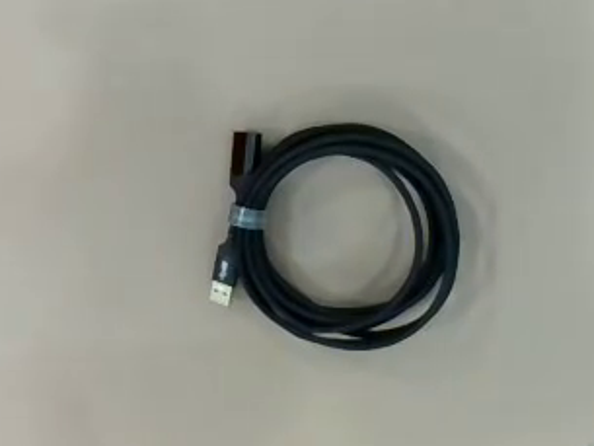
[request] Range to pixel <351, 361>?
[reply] 39.3 cm
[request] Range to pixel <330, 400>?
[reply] 39.8 cm
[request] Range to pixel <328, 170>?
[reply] 38.6 cm
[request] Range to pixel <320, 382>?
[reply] 39.8 cm
